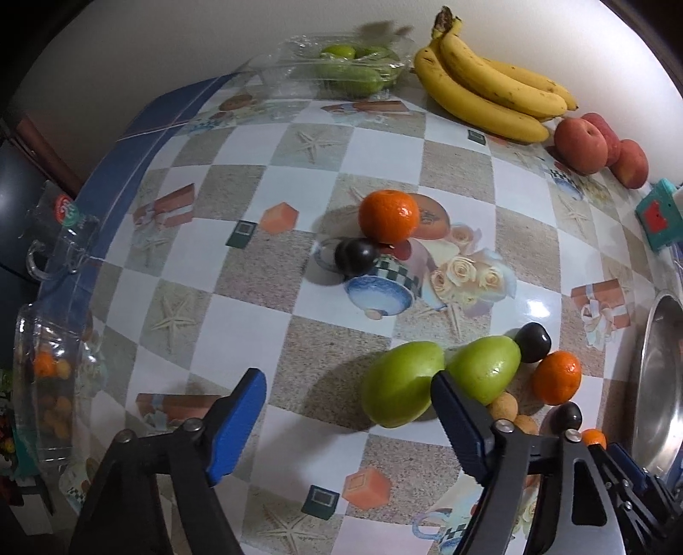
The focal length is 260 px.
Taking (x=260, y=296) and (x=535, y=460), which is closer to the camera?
(x=535, y=460)

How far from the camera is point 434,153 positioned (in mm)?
200

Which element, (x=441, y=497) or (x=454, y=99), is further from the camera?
(x=454, y=99)

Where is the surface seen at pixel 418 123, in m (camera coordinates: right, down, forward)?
(0.074, -0.179, 0.214)

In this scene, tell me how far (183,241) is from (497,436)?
0.824 feet

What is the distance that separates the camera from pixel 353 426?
0.488 ft

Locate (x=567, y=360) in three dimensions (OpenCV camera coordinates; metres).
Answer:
(0.140, 0.038, 0.118)

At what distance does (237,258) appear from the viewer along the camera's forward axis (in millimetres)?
187

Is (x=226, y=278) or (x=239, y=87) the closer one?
(x=226, y=278)

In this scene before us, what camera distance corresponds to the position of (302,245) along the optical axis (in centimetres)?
18.5

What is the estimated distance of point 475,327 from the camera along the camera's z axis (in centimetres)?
16.0

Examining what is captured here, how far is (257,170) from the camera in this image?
0.21m

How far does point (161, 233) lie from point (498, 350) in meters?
0.29

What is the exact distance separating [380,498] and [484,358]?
109 millimetres

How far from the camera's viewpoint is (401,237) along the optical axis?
0.527ft

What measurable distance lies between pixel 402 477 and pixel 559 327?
0.16 meters

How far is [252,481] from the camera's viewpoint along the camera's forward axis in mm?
139

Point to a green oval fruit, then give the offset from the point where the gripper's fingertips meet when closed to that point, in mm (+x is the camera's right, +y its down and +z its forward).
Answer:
(401, 382), offset (27, 5, -10)
